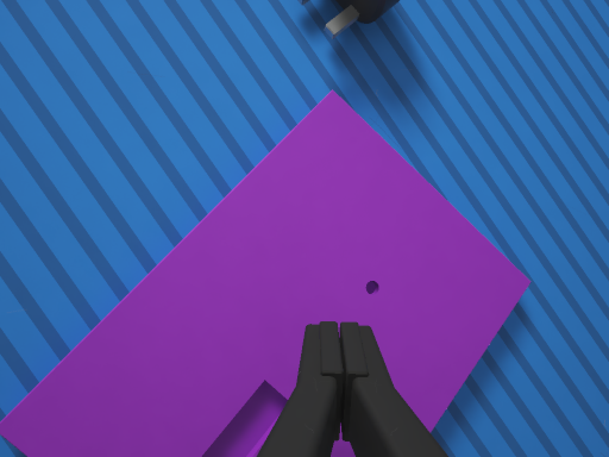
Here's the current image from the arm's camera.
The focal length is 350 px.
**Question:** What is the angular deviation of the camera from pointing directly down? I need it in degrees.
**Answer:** 13

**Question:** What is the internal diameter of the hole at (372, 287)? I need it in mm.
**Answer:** 6

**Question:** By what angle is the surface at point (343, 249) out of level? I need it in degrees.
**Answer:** 0

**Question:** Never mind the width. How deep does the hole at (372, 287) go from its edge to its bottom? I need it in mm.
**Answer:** 4

